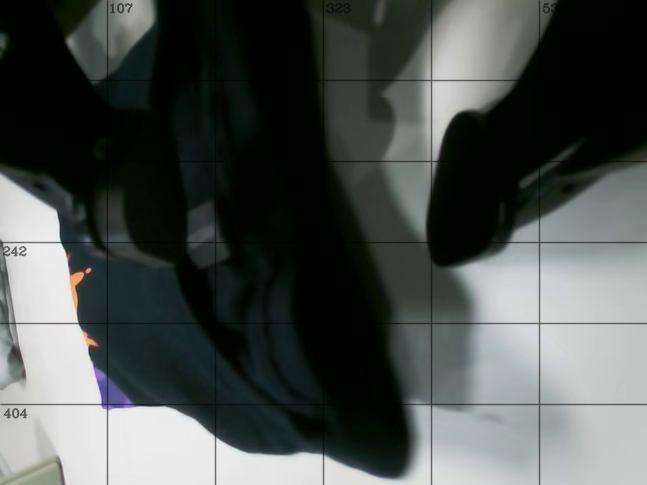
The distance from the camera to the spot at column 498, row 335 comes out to 0.129 metres.
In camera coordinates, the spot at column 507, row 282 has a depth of 0.125 metres.
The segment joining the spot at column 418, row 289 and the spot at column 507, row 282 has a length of 0.031 metres.
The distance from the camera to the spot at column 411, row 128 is 0.135 metres.
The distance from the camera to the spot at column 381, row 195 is 0.146 metres.
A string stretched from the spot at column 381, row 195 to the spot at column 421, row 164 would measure 0.019 metres.
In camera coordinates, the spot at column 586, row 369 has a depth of 0.117 metres.
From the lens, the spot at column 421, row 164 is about 0.135 metres away.
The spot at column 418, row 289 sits 0.142 metres from the camera.
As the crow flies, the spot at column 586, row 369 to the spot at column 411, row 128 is 0.096 metres.
